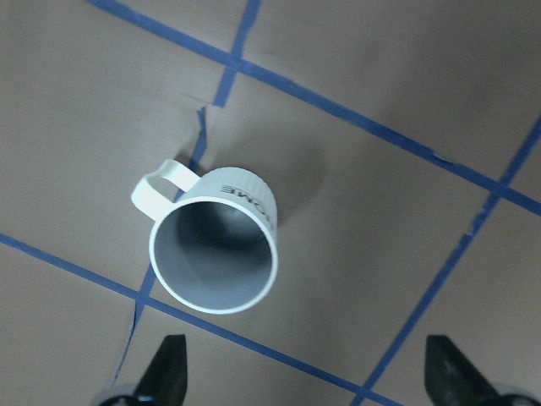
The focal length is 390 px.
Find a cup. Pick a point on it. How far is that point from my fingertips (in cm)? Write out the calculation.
Where the fingertips would meet: at (303, 345), depth ~ 16.0 cm
Cup: at (213, 251), depth ~ 33.9 cm
Ahead = object depth - fingertip depth = 33.9 - 16.0 = 17.9 cm
Right of the fingertips ~ -6.4 cm
Down from the fingertips ~ -1.7 cm
Distance = sqrt(ahead**2 + right**2 + down**2) = sqrt(17.9**2 + (-6.4)**2 + (-1.7)**2) = 19.1 cm
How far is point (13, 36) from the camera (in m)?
0.311
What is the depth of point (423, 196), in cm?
33.7
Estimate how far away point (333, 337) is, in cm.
38.7
